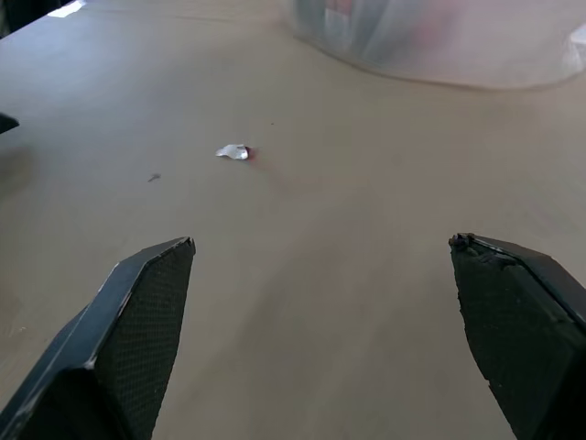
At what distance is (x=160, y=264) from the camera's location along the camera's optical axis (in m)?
0.078

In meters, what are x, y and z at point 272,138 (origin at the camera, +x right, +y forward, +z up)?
(-0.010, 0.224, 0.050)

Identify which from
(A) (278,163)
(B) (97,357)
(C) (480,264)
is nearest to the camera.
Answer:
(B) (97,357)

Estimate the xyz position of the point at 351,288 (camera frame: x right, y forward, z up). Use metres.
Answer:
(0.023, 0.133, -0.025)

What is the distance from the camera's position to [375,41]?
0.267 meters

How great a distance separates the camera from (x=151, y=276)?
7.4 cm

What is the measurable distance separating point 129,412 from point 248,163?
163 mm

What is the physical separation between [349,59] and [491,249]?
0.238 m

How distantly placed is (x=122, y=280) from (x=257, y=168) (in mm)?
143

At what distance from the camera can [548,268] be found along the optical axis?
7.1 cm

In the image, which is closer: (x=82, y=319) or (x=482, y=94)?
(x=82, y=319)

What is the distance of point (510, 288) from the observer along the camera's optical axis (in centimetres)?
7.1

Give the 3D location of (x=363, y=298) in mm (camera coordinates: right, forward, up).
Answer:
(27, 127, -28)

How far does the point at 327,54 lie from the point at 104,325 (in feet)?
0.925

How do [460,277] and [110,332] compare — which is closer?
[110,332]

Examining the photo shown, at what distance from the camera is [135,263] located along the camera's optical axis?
0.076 metres

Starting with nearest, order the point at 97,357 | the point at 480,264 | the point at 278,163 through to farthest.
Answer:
the point at 97,357
the point at 480,264
the point at 278,163

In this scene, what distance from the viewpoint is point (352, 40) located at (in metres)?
0.280

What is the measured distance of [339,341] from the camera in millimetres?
114

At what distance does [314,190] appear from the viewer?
0.615ft
